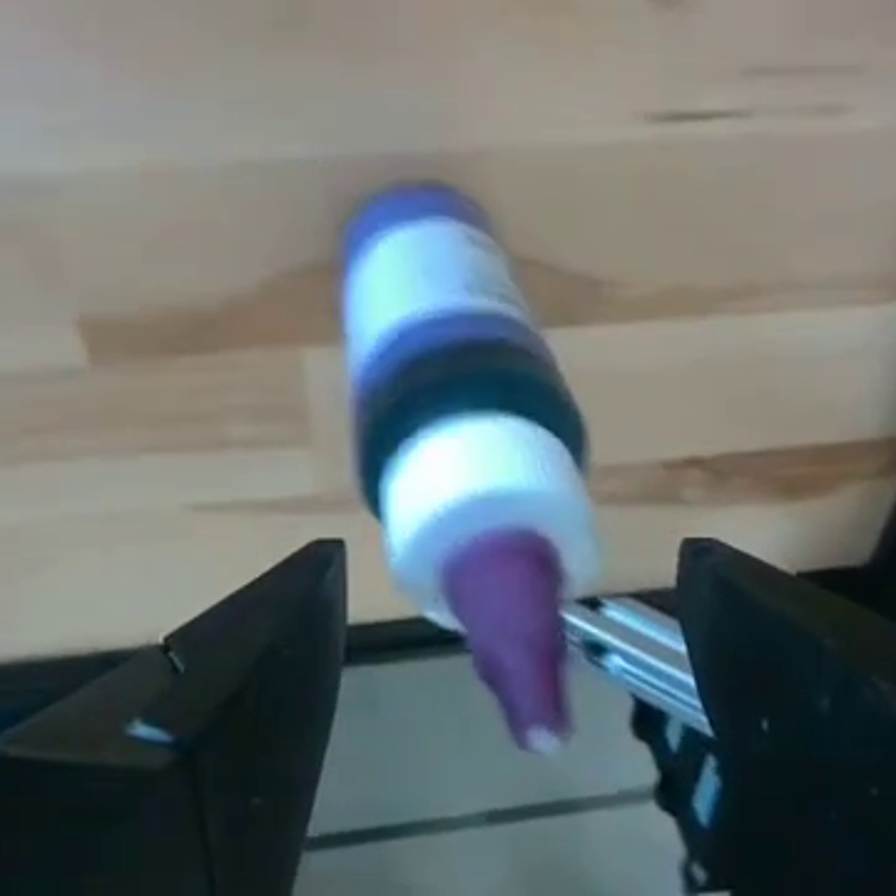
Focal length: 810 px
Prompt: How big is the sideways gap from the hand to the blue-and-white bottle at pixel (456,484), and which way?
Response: Roughly 10 millimeters to the left for the blue-and-white bottle at pixel (456,484).

